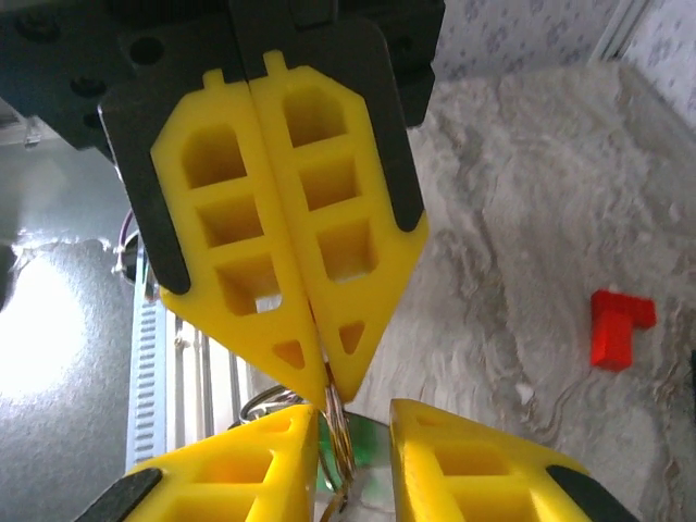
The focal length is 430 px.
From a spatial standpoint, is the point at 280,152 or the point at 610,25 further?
the point at 610,25

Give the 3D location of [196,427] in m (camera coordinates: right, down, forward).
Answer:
(-0.161, 0.175, 0.443)

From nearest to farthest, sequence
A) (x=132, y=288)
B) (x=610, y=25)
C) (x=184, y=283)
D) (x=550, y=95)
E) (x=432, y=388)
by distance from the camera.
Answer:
(x=184, y=283) → (x=432, y=388) → (x=132, y=288) → (x=550, y=95) → (x=610, y=25)

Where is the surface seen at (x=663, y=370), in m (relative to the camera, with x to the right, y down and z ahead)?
(0.353, 0.122, 0.472)

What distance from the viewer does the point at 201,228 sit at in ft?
0.246

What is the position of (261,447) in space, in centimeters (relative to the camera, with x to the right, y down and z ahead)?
(-1.5, 3.2, 7.2)

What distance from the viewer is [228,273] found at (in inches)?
3.13

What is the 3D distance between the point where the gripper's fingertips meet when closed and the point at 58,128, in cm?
9.8

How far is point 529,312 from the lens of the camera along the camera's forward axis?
510 millimetres

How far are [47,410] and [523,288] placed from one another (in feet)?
1.838

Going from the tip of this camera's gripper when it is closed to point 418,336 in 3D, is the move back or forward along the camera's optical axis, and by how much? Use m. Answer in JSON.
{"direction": "forward", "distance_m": 0.401}

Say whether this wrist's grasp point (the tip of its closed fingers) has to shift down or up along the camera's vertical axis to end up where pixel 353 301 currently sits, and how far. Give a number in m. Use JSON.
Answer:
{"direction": "up", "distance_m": 0.028}

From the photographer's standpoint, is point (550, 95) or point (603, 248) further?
point (550, 95)

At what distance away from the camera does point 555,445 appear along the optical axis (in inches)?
17.03

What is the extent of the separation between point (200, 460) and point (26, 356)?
54.5 cm

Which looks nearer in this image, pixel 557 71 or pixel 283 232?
pixel 283 232

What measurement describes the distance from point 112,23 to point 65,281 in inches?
21.85

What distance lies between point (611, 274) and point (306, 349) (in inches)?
22.49

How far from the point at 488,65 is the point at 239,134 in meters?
0.848

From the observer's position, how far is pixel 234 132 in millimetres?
75

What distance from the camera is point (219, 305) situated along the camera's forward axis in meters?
0.076

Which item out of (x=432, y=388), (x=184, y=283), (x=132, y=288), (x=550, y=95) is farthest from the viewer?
(x=550, y=95)

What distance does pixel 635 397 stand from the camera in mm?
457

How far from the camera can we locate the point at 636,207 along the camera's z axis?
0.593m

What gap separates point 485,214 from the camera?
586mm

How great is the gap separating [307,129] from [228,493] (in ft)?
0.208

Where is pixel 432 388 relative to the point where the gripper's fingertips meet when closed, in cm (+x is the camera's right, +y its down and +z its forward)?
(8.9, 10.4, 37.0)
